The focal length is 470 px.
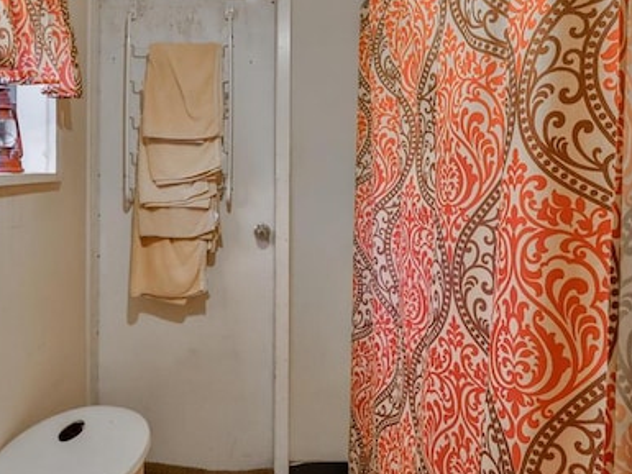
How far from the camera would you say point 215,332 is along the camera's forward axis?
189 centimetres

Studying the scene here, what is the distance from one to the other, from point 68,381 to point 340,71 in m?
1.54

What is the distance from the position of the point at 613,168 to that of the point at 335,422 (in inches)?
59.6

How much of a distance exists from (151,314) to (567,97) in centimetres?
162

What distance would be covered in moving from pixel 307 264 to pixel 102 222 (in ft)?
2.79

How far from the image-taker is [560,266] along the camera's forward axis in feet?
2.38

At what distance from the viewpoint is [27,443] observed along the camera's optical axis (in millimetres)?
1181

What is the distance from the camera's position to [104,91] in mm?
1737

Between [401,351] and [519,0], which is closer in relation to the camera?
[519,0]

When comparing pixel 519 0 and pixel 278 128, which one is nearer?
pixel 519 0

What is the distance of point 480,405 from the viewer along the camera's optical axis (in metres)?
0.94

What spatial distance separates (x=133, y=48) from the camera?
173cm

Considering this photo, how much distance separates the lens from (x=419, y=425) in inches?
46.4

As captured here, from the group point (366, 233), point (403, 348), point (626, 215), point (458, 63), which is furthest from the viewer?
point (366, 233)

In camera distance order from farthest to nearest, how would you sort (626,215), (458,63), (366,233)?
1. (366,233)
2. (458,63)
3. (626,215)

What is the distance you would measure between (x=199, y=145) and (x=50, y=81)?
64cm

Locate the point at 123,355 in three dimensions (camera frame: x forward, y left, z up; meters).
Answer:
(1.84, 0.79, -0.48)

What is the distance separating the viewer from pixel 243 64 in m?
1.80

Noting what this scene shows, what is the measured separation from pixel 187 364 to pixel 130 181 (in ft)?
2.57

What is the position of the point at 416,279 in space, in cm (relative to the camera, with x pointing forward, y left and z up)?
(119, -23, -10)

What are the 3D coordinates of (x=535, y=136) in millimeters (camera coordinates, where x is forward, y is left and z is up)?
(733, -317, 150)

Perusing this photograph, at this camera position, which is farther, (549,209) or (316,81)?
(316,81)

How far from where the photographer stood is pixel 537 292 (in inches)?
29.0
